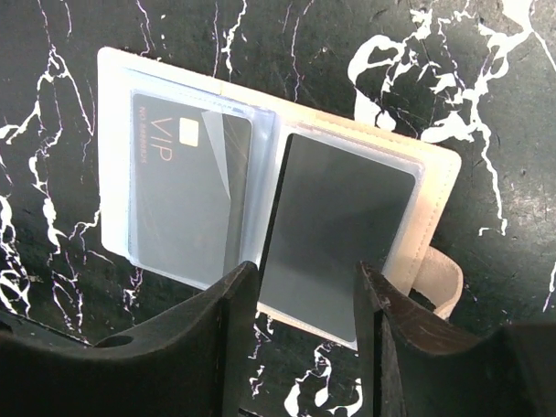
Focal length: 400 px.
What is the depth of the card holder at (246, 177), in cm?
18.9
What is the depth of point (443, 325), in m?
0.086
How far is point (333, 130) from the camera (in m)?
0.159
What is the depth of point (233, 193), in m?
0.180
